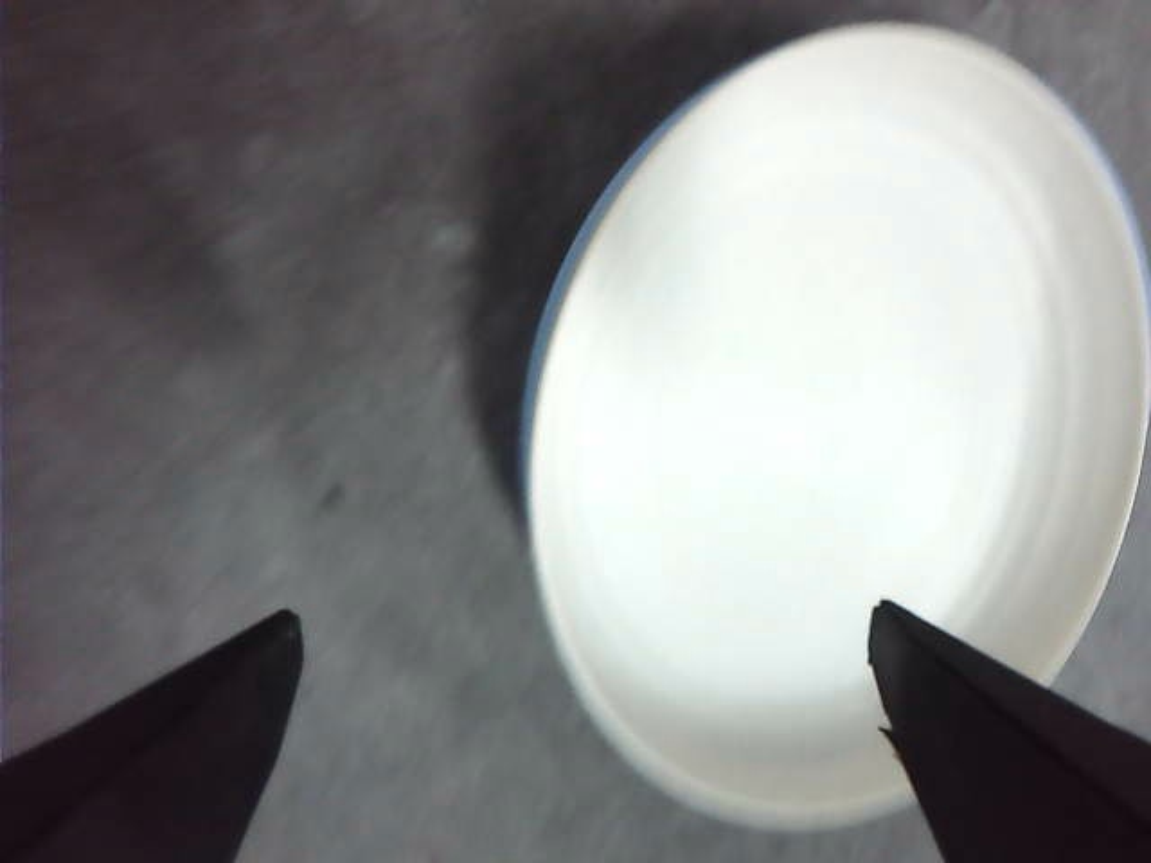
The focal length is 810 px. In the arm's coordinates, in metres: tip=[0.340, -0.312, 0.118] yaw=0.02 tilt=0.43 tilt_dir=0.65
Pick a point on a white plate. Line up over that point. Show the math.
White plate: at (835, 414)
Going straight down, the gripper lands at: (469, 511)
Error right in the picture ≈ 0.101 m
Error up in the picture ≈ 0.022 m
Picture right, in the arm's axes = (cos(yaw), sin(yaw)) = (cos(0.02), sin(0.02)) = (1.000, 0.020)
Picture up, in the arm's axes = (-sin(yaw), cos(yaw)) = (-0.020, 1.000)
Move = error right × picture right + error up × picture up = 0.101 × (1.000, 0.020) + 0.022 × (-0.020, 1.000) = (0.101, 0.024) m
Goal = tip + move = (0.340, -0.312) + (0.101, 0.024) = (0.441, -0.288) m
Distance to move = √(0.101² + 0.024²) = 0.104 m
Lined up before moving (within 0.02 m)? 0.104 ≥ 0.02, so no
